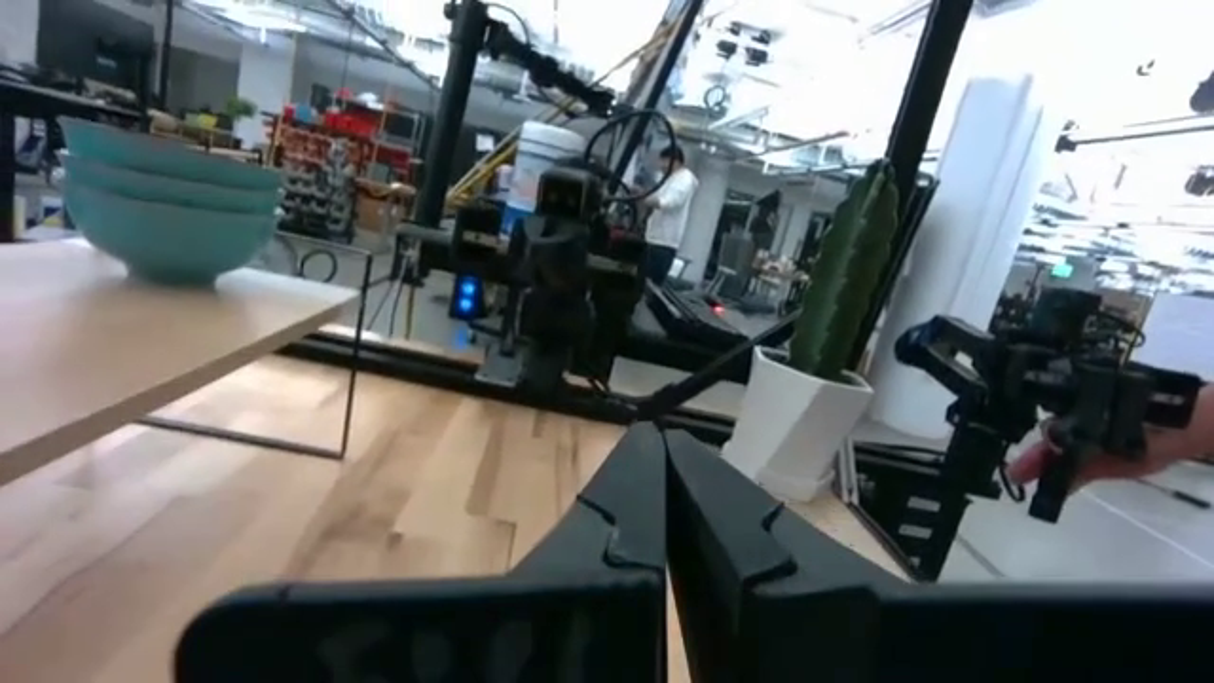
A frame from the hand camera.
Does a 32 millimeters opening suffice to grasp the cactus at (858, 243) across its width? no
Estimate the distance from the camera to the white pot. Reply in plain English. Maybe 737 millimeters.
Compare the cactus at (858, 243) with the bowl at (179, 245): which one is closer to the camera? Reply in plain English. It's the bowl.
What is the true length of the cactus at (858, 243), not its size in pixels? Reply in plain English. 256 millimeters end to end.
